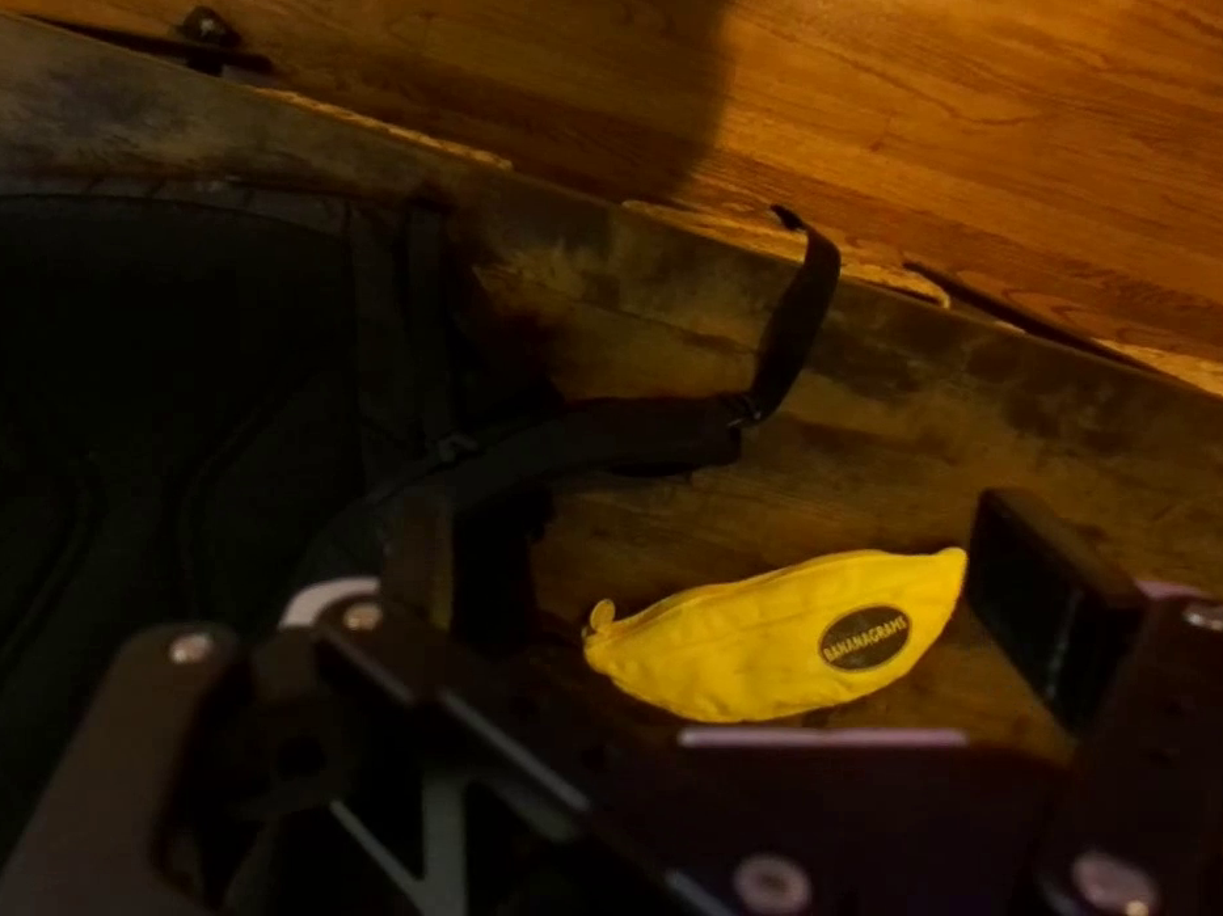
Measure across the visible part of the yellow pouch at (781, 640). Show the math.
Actual size ≈ 7.5 cm
Endpoints: (768, 573), (796, 711)
Size in pixels = sqrt((796 - 768)^2 + (711 - 573)^2) = 141 px
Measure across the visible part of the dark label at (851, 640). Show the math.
Actual size ≈ 4.8 cm
Endpoints: (819, 646), (908, 631)
Size in pixels = sqrt((908 - 819)^2 + (646 - 631)^2) = 90 px
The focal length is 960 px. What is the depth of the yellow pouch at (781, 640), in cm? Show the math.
Distance from the camera = focal length * actual size / size in pixels = 960 * 7.5 / 141 = 51.1 cm
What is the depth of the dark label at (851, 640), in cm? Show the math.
Distance from the camera = focal length * actual size / size in pixels = 960 * 4.8 / 90 = 51.2 cm
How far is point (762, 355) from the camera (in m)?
0.520
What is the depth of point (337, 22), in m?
1.184
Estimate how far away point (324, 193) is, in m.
0.505
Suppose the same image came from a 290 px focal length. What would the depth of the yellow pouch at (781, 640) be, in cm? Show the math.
Distance from the camera = focal length * actual size / size in pixels = 290 * 7.5 / 141 = 15.4 cm
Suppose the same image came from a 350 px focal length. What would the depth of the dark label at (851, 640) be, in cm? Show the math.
Distance from the camera = focal length * actual size / size in pixels = 350 * 4.8 / 90 = 18.7 cm
